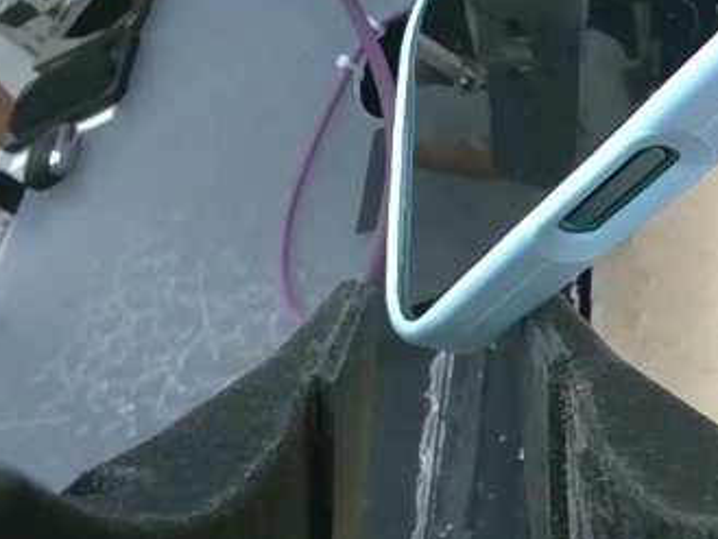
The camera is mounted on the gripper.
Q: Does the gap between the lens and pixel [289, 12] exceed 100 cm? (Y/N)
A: N
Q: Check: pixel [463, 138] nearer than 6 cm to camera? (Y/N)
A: N
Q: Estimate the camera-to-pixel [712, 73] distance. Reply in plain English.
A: Somewhere near 8.6 cm.
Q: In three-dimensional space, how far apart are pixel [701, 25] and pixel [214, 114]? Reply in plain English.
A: I'd say 56.6 cm.
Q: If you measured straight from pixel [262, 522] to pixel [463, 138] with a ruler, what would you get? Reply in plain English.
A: They're about 8.5 cm apart.
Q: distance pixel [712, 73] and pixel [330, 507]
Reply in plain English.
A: Somewhere around 5.6 cm.
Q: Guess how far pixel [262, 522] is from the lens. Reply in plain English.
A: About 6.7 cm from the camera.
